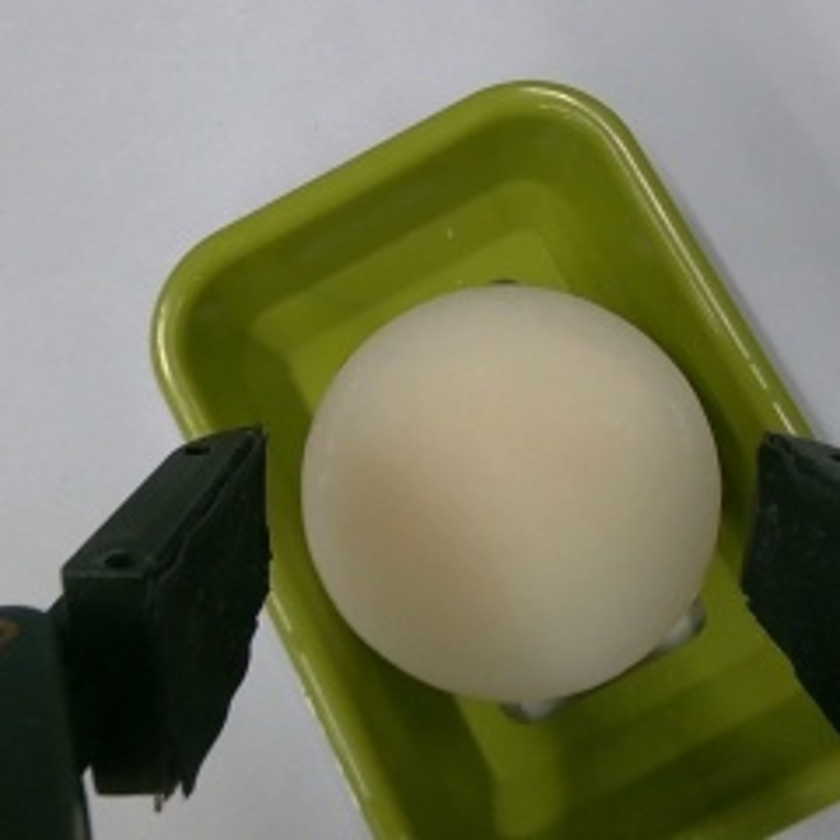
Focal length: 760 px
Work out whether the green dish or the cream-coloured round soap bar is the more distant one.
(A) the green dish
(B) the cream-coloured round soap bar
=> A
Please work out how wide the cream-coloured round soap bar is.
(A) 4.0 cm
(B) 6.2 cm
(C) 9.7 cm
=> B
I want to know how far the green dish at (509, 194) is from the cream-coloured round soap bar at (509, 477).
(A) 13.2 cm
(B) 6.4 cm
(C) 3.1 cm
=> B
